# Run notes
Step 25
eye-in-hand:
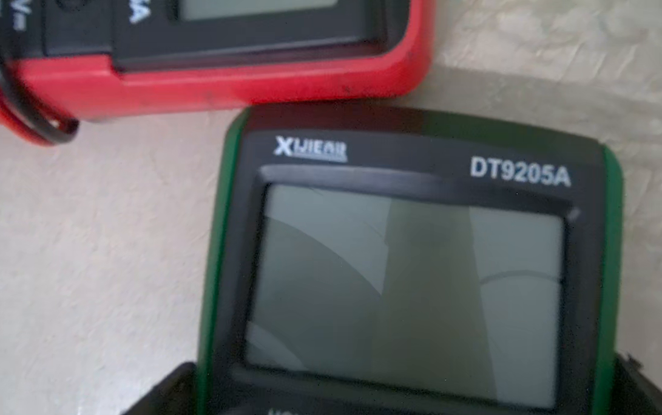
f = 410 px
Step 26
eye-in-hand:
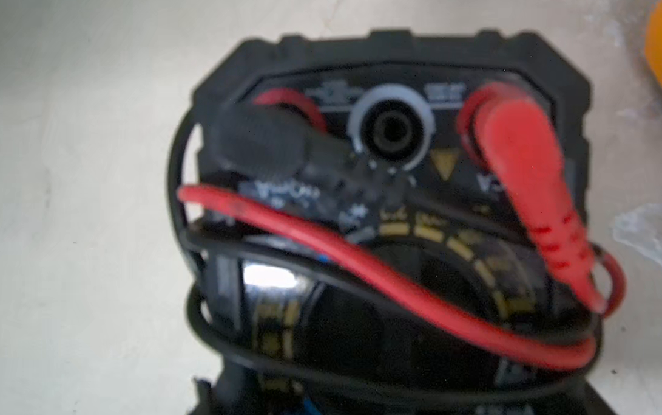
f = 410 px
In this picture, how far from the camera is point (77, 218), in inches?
Point (77, 218) sits about 10.0in away.
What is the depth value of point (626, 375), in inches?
Approximately 5.2in.
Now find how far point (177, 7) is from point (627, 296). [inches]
9.5in
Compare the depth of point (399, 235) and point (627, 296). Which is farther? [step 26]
Point (627, 296), by depth.
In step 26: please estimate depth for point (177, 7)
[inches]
8.8in.
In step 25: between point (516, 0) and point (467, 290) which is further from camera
That's point (516, 0).
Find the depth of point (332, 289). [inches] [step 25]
That's 3.4in.
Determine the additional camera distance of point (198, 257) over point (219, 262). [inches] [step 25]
Just about 1.4in.
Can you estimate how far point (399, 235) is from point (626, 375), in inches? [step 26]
Approximately 4.8in.
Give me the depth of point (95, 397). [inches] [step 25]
About 5.3in.
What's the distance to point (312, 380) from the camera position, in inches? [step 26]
The camera is 2.8in from point (312, 380).
